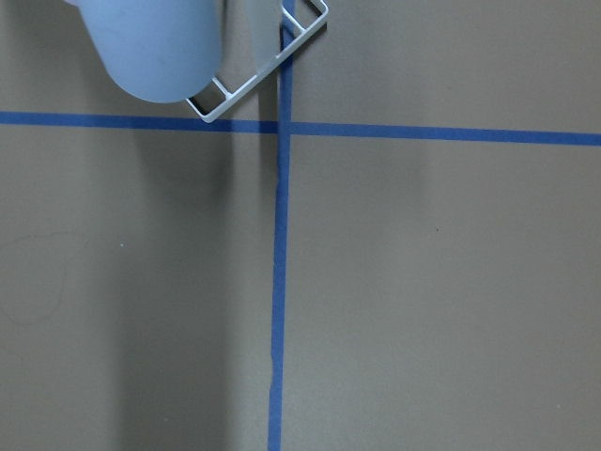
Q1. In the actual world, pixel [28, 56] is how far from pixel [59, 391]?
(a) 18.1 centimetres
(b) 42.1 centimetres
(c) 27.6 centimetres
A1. c

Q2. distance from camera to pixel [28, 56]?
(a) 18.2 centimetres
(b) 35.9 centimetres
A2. b

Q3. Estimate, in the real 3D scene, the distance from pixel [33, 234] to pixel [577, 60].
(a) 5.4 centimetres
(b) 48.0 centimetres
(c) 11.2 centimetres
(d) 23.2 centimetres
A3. b

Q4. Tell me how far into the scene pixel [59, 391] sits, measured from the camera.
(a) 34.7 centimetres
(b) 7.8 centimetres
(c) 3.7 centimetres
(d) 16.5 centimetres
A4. a

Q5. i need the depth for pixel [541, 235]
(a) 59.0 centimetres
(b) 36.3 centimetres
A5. b

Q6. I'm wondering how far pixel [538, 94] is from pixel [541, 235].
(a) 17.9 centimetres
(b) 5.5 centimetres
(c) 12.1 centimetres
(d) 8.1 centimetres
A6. c

